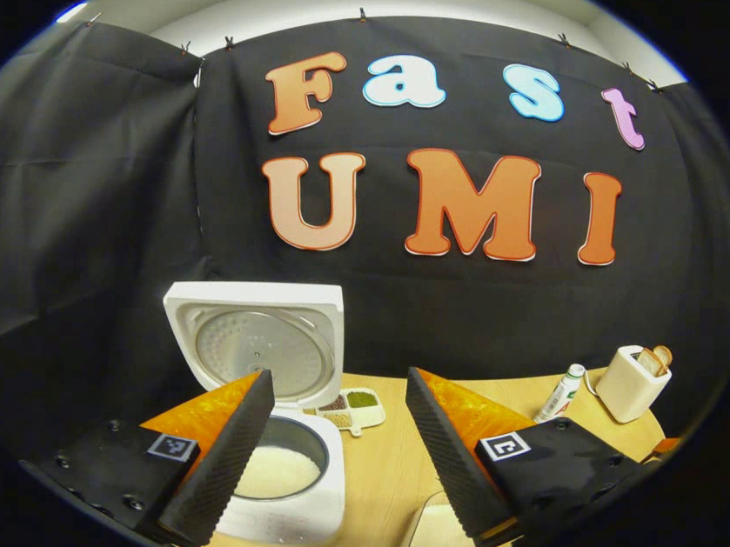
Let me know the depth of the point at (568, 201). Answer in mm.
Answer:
Around 560 mm.
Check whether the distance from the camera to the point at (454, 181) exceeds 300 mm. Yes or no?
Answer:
Yes
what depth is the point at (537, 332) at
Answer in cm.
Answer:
The camera is 66.3 cm from the point at (537, 332).
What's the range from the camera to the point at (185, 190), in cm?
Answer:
Its depth is about 81.5 cm.
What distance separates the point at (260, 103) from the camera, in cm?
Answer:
It's 73.7 cm away.
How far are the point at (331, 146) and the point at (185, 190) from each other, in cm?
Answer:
I get 56.8 cm.
